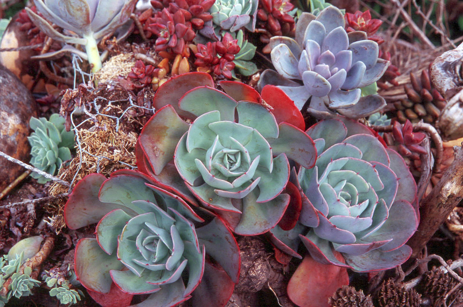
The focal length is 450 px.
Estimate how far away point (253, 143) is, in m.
0.40
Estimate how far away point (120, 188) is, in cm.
40.3
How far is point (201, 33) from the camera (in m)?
0.51
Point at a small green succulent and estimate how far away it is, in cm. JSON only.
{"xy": [49, 145], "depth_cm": 49.9}
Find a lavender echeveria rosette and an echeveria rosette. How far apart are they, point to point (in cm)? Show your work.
Lavender echeveria rosette: at (353, 201), depth ≈ 41.6 cm
Echeveria rosette: at (223, 150), depth ≈ 39.7 cm
Difference across the image ≈ 12.9 cm
Depth difference = 41.6 - 39.7 = 1.9 cm
Straight-line distance = sqrt(difference across the image^2 + depth difference^2) = sqrt(12.9^2 + 1.9^2) = 13.0 cm
